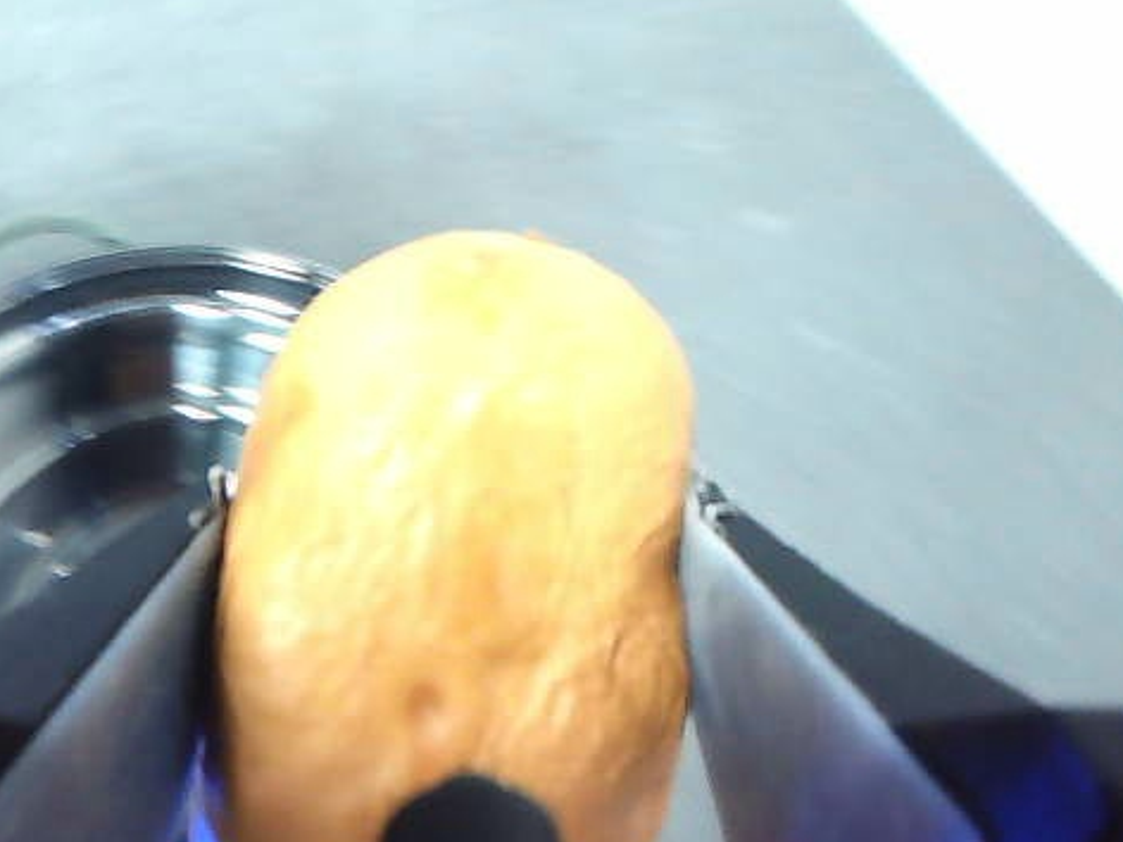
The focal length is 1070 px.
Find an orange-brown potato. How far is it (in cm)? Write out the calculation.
Position in the image: (450, 595)
Endpoints: (449, 774), (462, 232)
Size in the image = √((462 - 449)² + (774 - 232)²) = 542 px
Real size ≈ 5.9 cm
Distance from the camera = focal length × real size / size in the image = 1070 × 5.9 / 542 = 11.6 cm
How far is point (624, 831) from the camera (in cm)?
11.2
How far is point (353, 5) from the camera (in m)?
0.673
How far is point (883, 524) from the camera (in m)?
0.542
